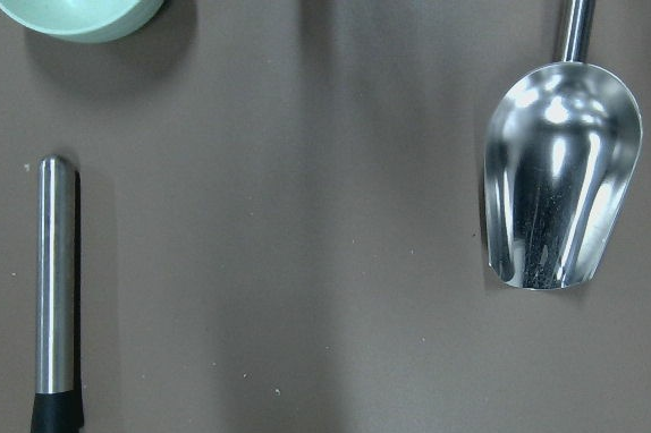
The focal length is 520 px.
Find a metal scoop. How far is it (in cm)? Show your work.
Pixel: (565, 129)
Edges: (491, 121), (631, 170)
Apparent span = sqrt((631 - 491)^2 + (170 - 121)^2) = 148 px
Real span ≈ 9.4 cm
Distance = focal length * real span / apparent span = 520 * 9.4 / 148 = 33.0 cm
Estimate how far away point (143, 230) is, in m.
0.391
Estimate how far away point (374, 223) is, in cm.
37.9
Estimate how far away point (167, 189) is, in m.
0.390
